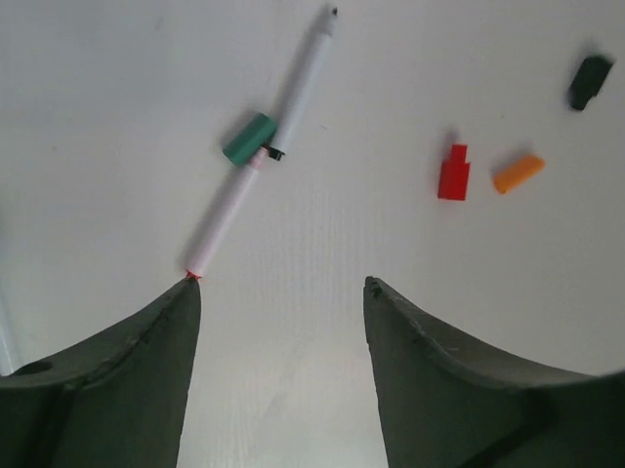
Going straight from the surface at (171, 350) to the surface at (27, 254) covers 15 centimeters.
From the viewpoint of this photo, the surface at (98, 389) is 6 centimeters away.
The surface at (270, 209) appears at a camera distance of 24 centimeters.
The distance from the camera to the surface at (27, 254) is 21 centimeters.
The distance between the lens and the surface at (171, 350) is 11 centimeters.
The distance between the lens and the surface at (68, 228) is 21 centimeters.
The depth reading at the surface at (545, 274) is 30 centimeters.
